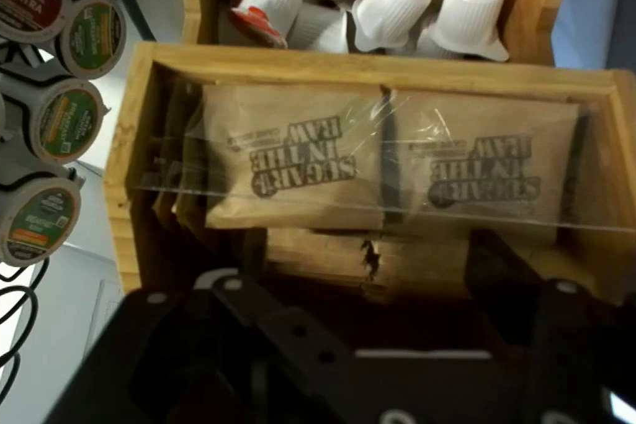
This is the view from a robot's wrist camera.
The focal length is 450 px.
need width of the brown paper packet located at (291,134)
Measure in metres.
About 0.06 m across.

